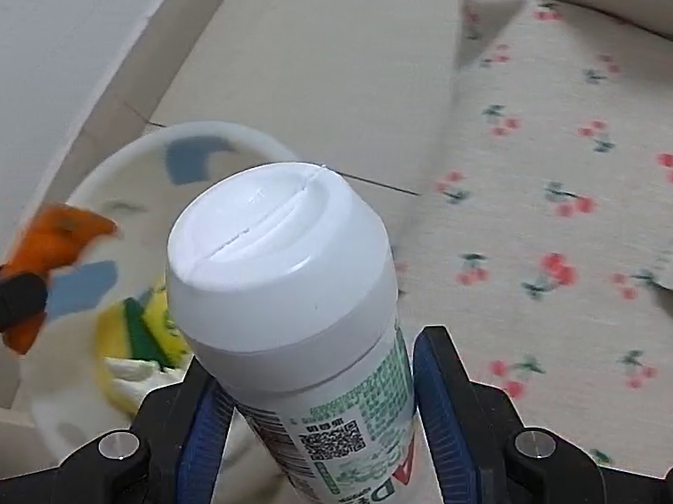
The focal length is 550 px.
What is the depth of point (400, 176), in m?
0.571
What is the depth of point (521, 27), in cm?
21.3
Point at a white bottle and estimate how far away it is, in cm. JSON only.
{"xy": [281, 285], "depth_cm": 7.9}
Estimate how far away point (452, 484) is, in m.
0.079
